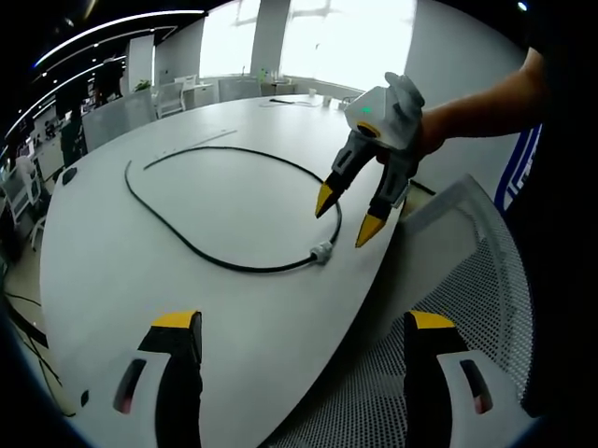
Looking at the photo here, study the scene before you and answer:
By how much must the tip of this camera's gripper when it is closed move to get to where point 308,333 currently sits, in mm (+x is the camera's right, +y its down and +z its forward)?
(3, 59, 78)

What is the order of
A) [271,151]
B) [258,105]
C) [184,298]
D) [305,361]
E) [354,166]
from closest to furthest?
[305,361], [184,298], [354,166], [271,151], [258,105]

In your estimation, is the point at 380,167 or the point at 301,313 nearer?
the point at 301,313

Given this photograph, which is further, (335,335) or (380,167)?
(380,167)

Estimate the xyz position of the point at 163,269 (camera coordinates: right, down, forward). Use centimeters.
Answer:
(-18.8, 5.8, 21.4)

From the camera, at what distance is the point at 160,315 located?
170 millimetres

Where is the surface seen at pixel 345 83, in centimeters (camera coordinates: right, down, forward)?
(56.2, -190.6, 209.0)

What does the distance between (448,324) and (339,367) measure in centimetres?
14.7

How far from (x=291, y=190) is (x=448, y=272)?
0.996 ft

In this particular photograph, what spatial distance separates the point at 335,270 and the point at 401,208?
0.240 metres

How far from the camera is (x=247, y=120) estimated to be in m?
0.723

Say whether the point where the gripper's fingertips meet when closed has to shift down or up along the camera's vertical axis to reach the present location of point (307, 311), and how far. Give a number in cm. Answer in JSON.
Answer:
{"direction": "down", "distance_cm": 4.0}

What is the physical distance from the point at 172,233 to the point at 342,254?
263 millimetres

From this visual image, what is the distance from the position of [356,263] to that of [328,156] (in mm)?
362

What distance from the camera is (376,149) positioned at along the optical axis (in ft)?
0.750

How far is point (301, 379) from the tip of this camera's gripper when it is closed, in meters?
0.103

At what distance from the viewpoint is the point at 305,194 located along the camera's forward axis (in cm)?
37.8

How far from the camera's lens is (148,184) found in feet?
1.111

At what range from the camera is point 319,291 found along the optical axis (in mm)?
235

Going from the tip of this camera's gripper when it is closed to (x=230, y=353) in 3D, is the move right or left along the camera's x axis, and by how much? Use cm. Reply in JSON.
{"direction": "left", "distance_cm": 7.8}

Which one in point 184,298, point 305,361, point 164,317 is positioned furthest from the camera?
point 184,298

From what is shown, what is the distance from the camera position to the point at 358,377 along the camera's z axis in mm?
152

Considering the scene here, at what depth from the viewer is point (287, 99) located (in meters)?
1.298

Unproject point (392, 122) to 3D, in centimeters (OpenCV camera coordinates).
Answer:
(8.4, -9.7, 15.2)

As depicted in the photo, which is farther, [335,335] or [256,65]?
[256,65]

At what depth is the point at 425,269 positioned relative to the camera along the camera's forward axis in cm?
23.9

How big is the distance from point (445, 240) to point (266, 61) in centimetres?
359.6
